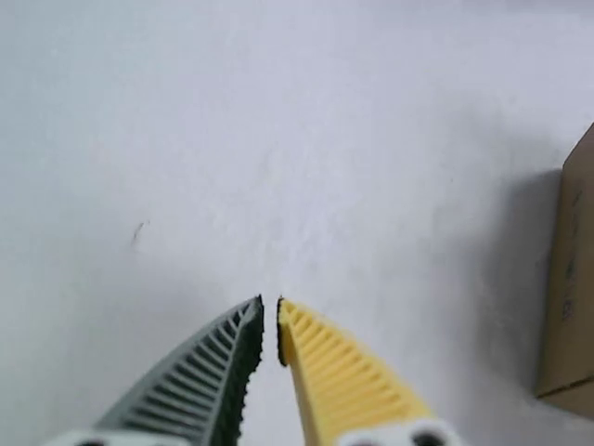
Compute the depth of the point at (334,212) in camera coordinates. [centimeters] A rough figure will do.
~25 centimeters

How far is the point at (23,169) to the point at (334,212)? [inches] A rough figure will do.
~8 inches

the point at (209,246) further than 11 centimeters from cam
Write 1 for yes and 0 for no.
1

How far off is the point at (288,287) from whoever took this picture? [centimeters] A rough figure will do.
~23 centimeters

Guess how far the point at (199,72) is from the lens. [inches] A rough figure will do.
~12 inches

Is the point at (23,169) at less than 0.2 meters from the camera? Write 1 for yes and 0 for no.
0

